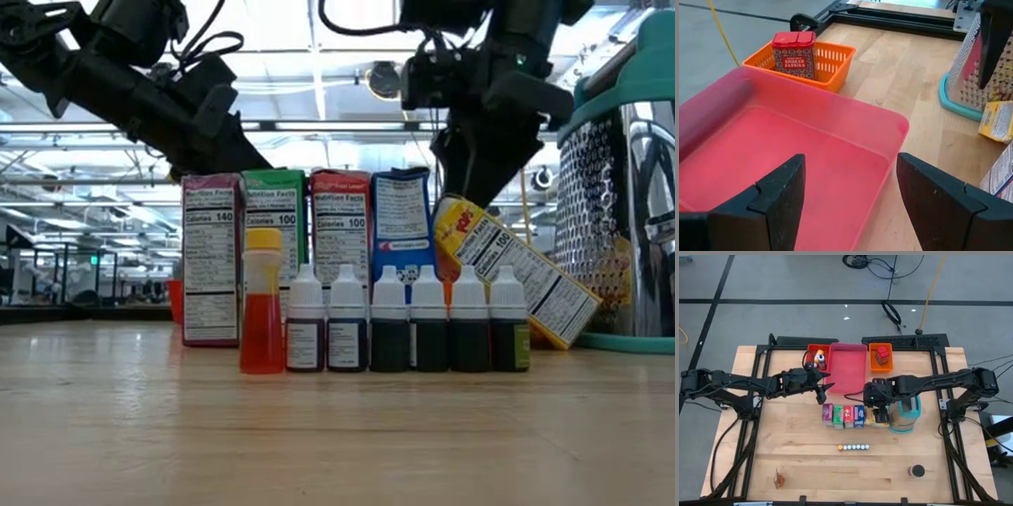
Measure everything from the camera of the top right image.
* **sideways alignment to the pink tray at (773, 154):** left 81 mm
